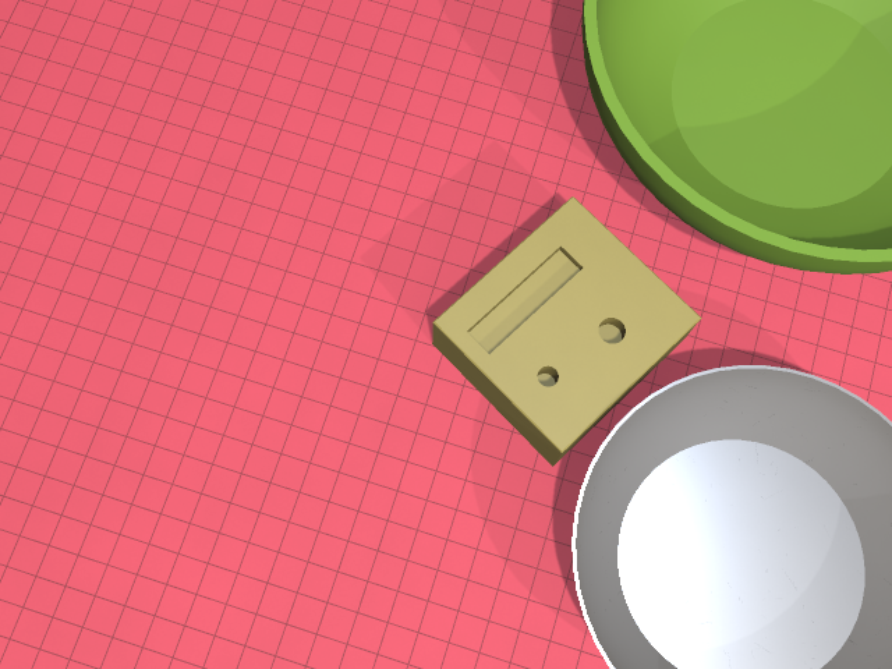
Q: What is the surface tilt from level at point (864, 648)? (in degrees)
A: 52
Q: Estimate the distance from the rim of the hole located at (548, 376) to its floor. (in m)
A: 0.010
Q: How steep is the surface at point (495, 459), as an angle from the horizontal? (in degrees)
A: 0
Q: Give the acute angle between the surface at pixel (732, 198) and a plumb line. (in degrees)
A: 58
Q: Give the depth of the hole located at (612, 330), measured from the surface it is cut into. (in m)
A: 0.008
